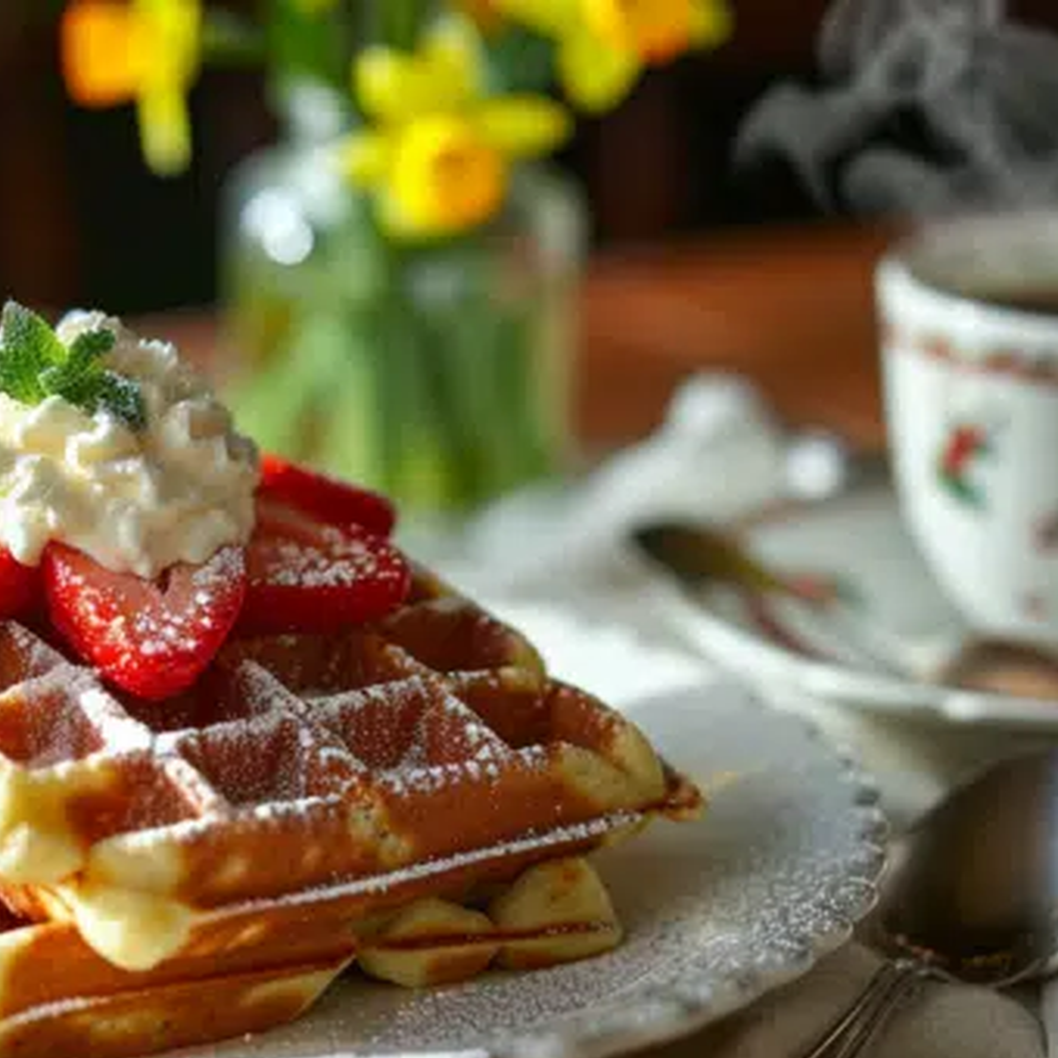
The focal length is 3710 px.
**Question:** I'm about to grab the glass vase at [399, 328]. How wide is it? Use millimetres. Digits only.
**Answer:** 88

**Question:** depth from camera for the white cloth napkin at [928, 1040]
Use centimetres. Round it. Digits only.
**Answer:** 52

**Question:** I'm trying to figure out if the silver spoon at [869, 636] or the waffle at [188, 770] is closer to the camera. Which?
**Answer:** waffle

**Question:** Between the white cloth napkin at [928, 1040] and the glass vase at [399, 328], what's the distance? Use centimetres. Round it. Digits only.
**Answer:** 28

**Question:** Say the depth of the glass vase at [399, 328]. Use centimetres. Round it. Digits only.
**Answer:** 77

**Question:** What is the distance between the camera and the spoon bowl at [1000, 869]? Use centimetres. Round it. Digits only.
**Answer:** 56

